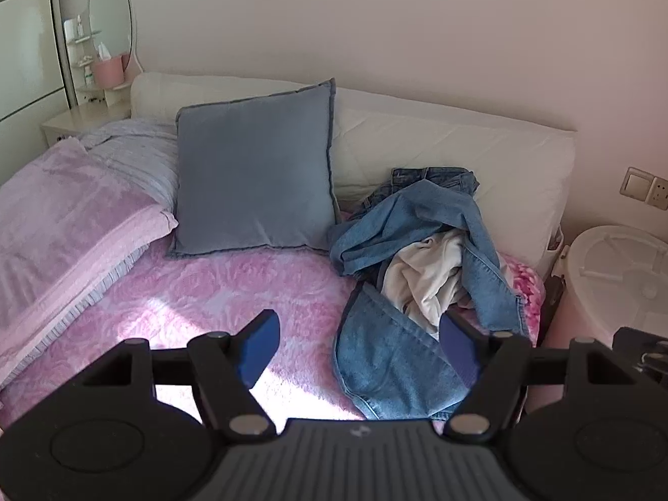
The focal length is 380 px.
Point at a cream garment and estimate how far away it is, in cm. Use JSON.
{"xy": [424, 273], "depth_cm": 59.7}
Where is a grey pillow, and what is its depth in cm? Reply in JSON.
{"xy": [254, 162], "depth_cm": 79.7}
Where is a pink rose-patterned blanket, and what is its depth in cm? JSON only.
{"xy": [167, 301], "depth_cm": 70.3}
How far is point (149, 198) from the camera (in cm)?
74.1
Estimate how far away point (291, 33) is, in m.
0.976
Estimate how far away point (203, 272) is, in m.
0.774
